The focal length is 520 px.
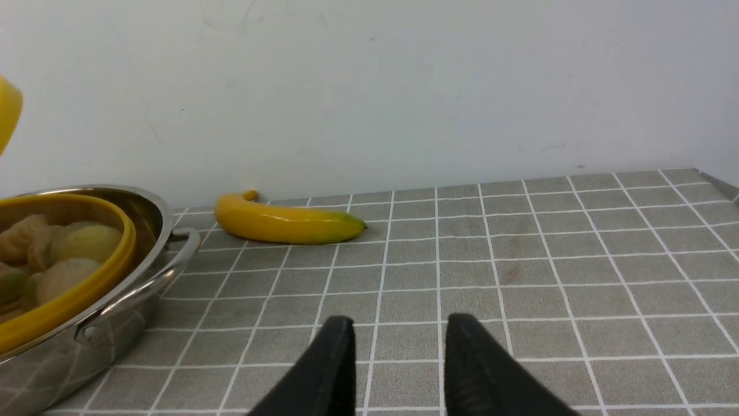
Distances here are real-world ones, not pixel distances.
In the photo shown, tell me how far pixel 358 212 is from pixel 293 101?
12.4 cm

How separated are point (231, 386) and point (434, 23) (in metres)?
0.340

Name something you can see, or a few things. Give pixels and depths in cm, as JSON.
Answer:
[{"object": "banana", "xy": [283, 222], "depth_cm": 45.2}, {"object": "tablecloth", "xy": [548, 278], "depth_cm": 39.0}, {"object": "pot", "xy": [133, 289], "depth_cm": 31.2}, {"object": "steamer", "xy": [118, 248], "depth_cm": 35.9}]

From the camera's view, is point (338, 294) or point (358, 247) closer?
point (338, 294)

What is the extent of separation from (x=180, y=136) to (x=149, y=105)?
4.0 centimetres

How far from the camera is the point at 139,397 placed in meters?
0.318

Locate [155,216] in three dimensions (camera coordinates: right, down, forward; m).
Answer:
(-0.170, 0.000, 0.397)

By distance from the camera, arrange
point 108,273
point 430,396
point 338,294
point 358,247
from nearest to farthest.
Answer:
point 430,396
point 108,273
point 338,294
point 358,247

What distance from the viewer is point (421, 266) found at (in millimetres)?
417

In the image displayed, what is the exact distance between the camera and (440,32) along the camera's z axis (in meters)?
0.468

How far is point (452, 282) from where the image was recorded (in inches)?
15.47

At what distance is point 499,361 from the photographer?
92mm

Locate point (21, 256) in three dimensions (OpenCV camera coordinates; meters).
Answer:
(-0.275, 0.030, 0.403)

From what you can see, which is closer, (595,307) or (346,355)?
(346,355)

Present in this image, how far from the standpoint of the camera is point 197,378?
32.8cm

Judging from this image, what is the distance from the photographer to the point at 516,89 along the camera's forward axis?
0.493 meters

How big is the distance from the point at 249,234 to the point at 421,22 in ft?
0.797

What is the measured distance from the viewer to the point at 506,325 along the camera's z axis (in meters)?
0.348
